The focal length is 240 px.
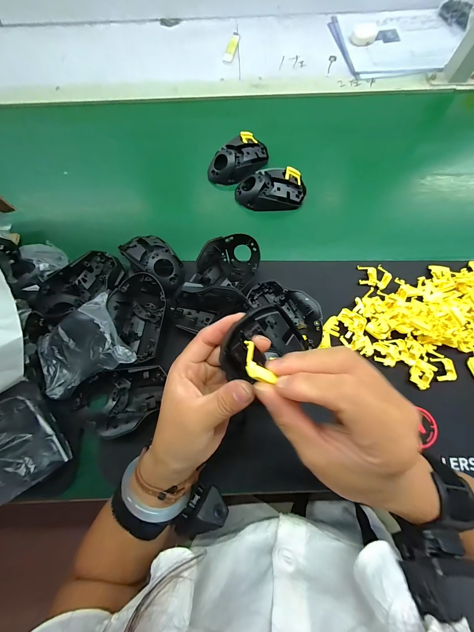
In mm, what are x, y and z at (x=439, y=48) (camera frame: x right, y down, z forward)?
(446, -590, 540)

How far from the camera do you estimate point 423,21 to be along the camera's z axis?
1.858 feet

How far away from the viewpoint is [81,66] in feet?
1.754

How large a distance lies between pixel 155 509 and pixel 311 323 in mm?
254

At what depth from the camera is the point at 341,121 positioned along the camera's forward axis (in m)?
0.660

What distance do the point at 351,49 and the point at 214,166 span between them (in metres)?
0.462

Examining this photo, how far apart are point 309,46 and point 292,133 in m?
0.166

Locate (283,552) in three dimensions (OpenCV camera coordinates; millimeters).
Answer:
(38, 196, 203)

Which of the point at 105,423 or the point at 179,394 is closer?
the point at 179,394

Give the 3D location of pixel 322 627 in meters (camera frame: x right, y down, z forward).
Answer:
(0.057, 0.206, 0.162)

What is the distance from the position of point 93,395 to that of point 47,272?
185 millimetres

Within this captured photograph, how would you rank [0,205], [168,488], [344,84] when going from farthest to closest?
[344,84] > [0,205] > [168,488]

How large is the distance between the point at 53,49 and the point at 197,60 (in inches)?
12.14

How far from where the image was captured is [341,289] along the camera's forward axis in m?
0.413

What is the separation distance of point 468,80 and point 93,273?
2.676 ft

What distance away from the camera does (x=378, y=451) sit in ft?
0.387

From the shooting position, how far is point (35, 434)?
28.3 centimetres

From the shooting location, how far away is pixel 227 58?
548mm

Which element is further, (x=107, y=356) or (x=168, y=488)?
(x=107, y=356)

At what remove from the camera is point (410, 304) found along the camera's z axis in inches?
12.87

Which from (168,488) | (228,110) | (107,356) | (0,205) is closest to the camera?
(168,488)

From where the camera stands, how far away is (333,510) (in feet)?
1.208
